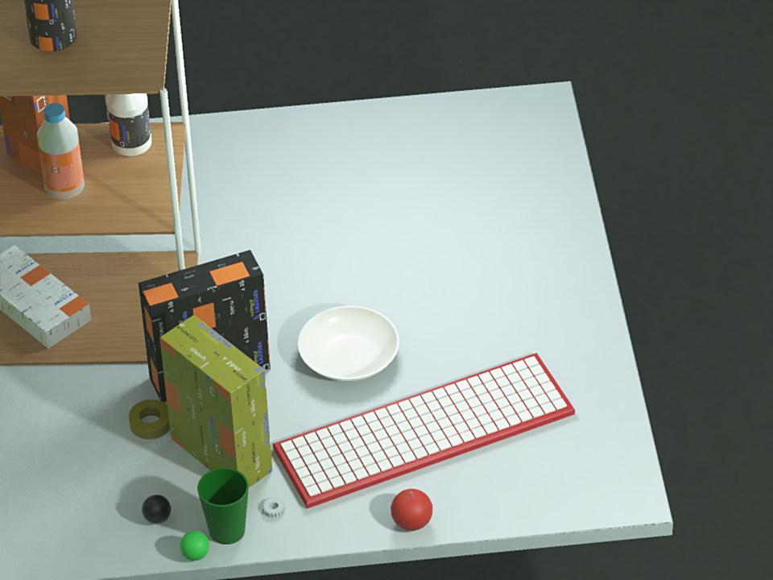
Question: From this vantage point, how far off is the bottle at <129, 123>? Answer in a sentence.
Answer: From the lens, the bottle at <129, 123> is about 14.2 feet away.

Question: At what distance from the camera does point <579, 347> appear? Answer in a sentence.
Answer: The image puts point <579, 347> at a depth of 14.7 feet.

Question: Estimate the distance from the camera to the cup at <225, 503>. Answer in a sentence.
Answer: From the look of it, the cup at <225, 503> is 13.9 feet from the camera.

